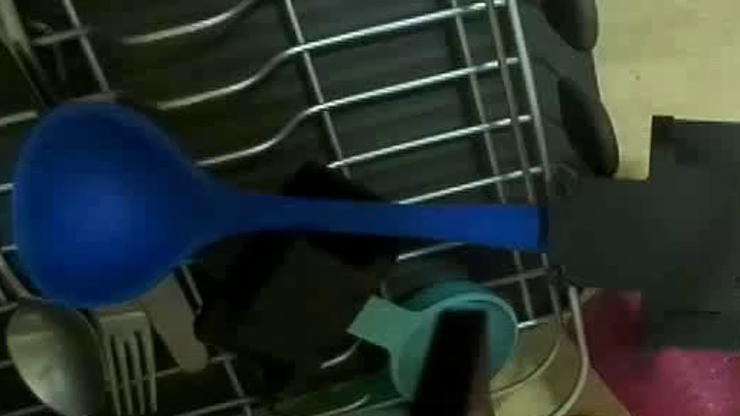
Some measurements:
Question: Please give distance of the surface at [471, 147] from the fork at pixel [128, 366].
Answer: 20.9 cm

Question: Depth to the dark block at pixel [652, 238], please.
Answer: 41.8 cm, roughly.

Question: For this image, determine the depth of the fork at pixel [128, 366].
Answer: That's 57.4 cm.

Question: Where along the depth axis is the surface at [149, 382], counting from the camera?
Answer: It's roughly 58.3 cm from the lens.

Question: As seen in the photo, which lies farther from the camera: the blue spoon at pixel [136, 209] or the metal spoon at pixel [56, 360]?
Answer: It would be the metal spoon.

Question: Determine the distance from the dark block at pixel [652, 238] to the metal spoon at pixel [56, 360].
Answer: Approximately 29.9 cm.

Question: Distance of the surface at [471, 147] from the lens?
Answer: It's 54.1 cm away.

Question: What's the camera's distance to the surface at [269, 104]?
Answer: Roughly 52.3 cm.

